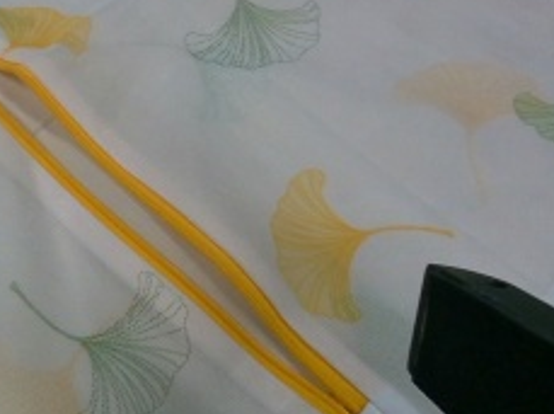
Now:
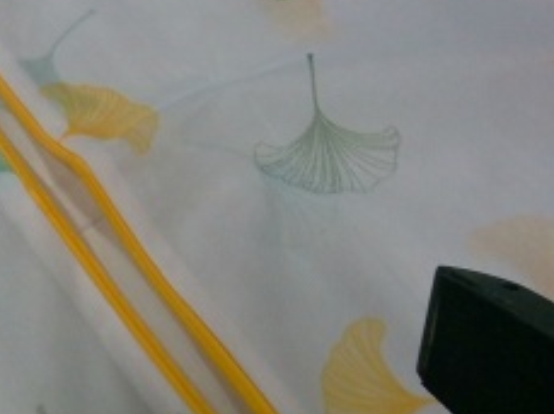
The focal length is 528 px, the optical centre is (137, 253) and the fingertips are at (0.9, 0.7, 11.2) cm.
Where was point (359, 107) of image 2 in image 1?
out of view
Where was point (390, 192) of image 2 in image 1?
[316, 59]
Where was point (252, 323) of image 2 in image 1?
[203, 189]
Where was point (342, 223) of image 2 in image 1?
[275, 92]
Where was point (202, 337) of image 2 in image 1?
[156, 206]
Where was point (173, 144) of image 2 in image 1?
[108, 44]
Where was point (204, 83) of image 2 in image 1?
out of view
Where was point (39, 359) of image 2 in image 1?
[8, 247]
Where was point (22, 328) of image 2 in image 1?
out of view
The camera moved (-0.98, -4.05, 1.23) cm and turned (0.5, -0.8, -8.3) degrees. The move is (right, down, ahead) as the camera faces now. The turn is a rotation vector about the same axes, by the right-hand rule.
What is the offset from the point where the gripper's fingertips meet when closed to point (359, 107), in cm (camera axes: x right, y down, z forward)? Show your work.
In image 1: out of view, so can't triangulate
Depth by eye ~ 20.6 cm
Right of the camera = (x - centre x) * depth / focal length = (359 - 137) * 20.6 / 528 = 8.7 cm
Down from the camera = (y - centre y) * depth / focal length = (107 - 253) * 20.6 / 528 = -5.7 cm
From the fingertips = (right, down, depth) - fingertips = (8.7, -5.7, 20.6) - (0.9, 0.7, 11.2) = (7.8, -6.4, 9.4) cm
Between the fingers? no
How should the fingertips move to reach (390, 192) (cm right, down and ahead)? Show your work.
In image 1: (316, 59)
Lens distortion: small
Without the rotation = (316, 59) rotated by (-0.5, 0.8, 8.3) degrees = (350, 92)
Shift in y = 92 - 192 = -100 px
Pixels from centre = 92 - 253 = -161 px
Depth = (focal length * move down - pixels from centre * move ahead) / shift = (528 * (-4.05) - (-161) * 1.23) / (-100) = (-2138.4 - (-198.03)) / (-100) = -1940.37 / (-100) = 19.4 cm
Right of the camera = (x - centre x) * depth / focal length = (390 - 137) * 19.4 / 528 = 9.3 cm
Down from the camera = (y - centre y) * depth / focal length = (192 - 253) * 19.4 / 528 = -2.2 cm
From the fingertips = (right, down, depth) - fingertips = (9.3, -2.2, 19.4) - (0.9, 0.7, 11.2) = (8.4, -2.9, 8.2) cm
Between the fingers? no
